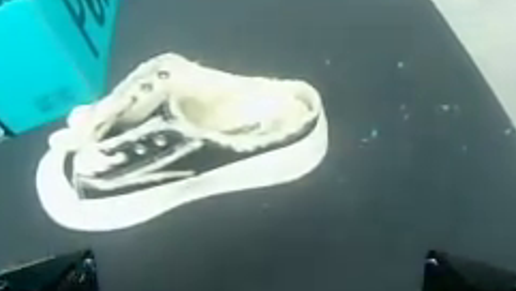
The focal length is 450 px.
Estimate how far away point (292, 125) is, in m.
0.34
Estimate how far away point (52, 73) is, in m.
0.45
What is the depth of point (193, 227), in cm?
35.3
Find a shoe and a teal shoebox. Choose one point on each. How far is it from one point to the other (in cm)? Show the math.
Shoe: pixel (185, 131), depth ≈ 30.4 cm
Teal shoebox: pixel (3, 46), depth ≈ 40.6 cm
Offset across the image ≈ 22.8 cm
Depth offset = 40.6 - 30.4 = 10.2 cm
Total distance = √(offset across the image² + depth offset²) = √(22.8² + 10.2²) = 25.0 cm
